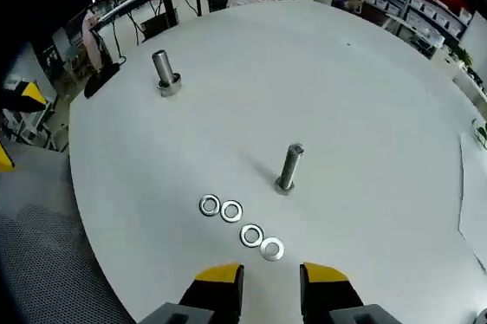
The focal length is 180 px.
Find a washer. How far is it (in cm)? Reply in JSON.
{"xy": [271, 257], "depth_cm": 13.7}
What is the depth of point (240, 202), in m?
0.154
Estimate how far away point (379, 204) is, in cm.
15.5
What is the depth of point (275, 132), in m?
0.183
